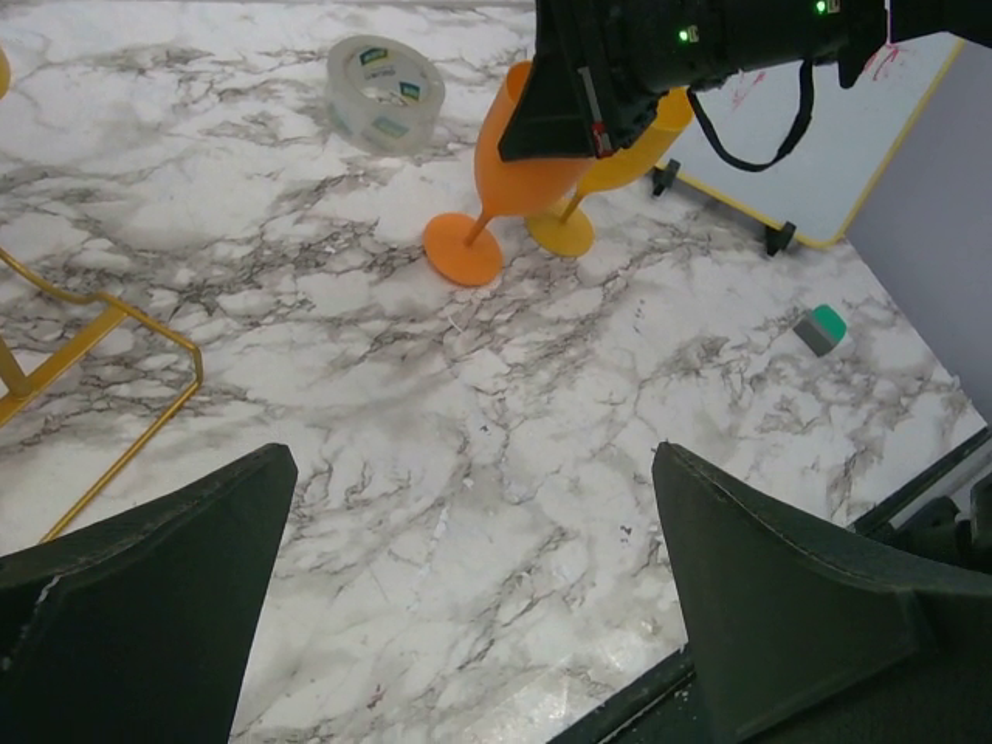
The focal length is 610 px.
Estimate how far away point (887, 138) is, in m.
0.647
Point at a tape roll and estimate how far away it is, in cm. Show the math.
Pixel: (383, 86)
Edge pixels: (329, 95), (444, 95)
Span in pixels = 444 − 329 = 115 px
Physical span ≈ 10.4 cm
Depth = focal length × physical span / span in pixels = 610 × 10.4 / 115 = 55.2 cm
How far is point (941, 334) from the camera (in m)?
0.759
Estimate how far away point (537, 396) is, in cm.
50.7
